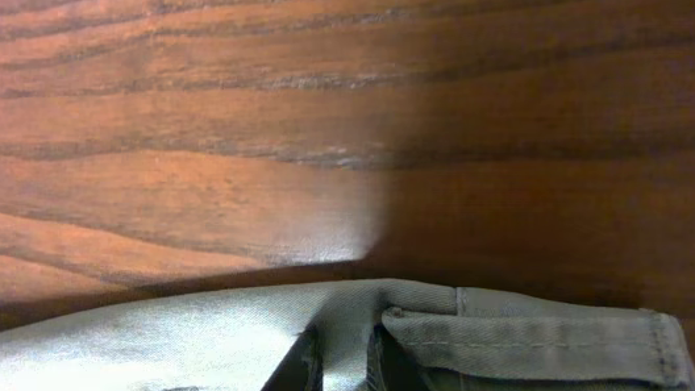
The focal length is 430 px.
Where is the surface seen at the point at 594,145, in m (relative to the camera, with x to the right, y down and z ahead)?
(0.044, -0.009, 0.076)

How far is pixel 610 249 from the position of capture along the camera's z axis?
78 mm

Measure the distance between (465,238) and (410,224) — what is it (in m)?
0.011

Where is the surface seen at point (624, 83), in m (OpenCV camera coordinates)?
(0.047, -0.019, 0.073)

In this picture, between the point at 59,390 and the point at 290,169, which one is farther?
the point at 59,390

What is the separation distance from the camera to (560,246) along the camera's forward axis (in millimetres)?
80

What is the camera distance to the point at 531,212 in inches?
3.19

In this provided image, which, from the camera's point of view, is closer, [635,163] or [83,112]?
[635,163]

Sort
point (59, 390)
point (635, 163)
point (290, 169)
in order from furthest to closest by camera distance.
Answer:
1. point (59, 390)
2. point (290, 169)
3. point (635, 163)

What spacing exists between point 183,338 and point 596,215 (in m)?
0.097

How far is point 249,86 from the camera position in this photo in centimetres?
9.5

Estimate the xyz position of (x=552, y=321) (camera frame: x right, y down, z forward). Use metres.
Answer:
(0.040, 0.025, 0.083)

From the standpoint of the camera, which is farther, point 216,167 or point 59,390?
point 59,390

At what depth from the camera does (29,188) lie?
0.121m

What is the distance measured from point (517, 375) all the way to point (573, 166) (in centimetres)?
4.4

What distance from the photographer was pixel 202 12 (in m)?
0.095

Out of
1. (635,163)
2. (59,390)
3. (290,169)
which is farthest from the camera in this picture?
(59,390)

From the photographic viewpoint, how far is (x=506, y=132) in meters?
0.080

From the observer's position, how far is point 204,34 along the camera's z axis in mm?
96

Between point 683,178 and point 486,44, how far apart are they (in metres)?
0.041

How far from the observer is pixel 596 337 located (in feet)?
0.265

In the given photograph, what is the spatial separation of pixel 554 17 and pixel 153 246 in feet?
0.341

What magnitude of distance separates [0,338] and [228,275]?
3.26 inches
